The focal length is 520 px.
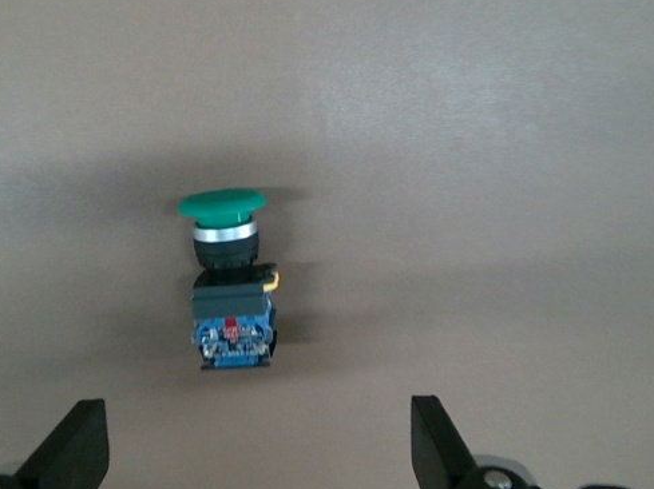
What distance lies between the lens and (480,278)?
257mm

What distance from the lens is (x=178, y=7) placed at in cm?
22.6

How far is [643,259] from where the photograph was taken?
0.847 ft

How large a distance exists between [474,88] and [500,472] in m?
0.177

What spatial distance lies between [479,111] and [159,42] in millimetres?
151

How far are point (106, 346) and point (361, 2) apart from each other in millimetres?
208

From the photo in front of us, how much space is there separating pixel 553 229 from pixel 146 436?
22.9 centimetres

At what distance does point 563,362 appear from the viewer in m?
0.268

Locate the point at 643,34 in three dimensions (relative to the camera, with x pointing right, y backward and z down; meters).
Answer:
(0.143, -0.236, -0.095)

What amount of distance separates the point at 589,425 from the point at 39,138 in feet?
1.010

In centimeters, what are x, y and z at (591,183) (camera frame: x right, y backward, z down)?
(12.4, -25.0, -2.9)

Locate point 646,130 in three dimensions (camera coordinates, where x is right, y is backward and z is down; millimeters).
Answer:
(148, -245, -53)

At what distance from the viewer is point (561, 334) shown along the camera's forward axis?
0.265m

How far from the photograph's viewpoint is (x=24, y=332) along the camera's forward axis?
25.5 centimetres

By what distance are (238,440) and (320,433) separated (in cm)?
4.3

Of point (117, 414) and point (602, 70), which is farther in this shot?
point (117, 414)

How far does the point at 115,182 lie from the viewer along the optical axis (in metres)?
0.241

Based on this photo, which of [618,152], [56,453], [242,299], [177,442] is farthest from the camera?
[177,442]

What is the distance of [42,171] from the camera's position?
0.783 ft

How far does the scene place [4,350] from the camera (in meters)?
0.256

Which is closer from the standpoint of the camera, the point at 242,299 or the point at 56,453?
the point at 56,453

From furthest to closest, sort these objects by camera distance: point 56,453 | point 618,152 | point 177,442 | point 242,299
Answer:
point 177,442 → point 618,152 → point 242,299 → point 56,453
